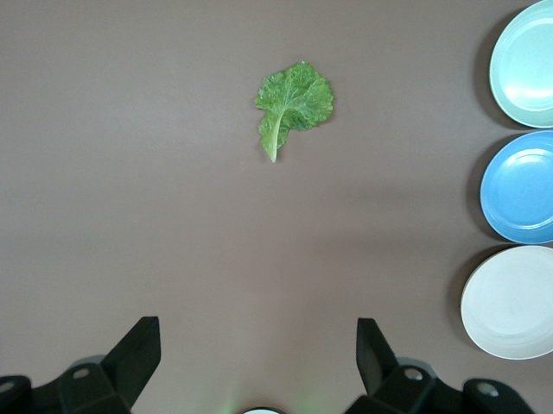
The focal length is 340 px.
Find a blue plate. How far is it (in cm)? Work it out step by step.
Pixel: (517, 181)
Opposite edges: (516, 138), (516, 241)
Size in pixels = 241 − 138 = 103 px
Physical size ≈ 18.3 cm
Depth = focal length × physical size / size in pixels = 340 × 18.3 / 103 = 60.4 cm
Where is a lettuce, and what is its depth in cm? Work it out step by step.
Pixel: (295, 97)
Opposite edges: (258, 129), (322, 76)
Size in pixels = √((322 − 258)² + (129 − 76)²) = 83 px
Physical size ≈ 14.0 cm
Depth = focal length × physical size / size in pixels = 340 × 14.0 / 83 = 57.3 cm
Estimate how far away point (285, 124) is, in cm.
58.0
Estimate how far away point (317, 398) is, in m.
0.692
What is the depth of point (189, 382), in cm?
69.6
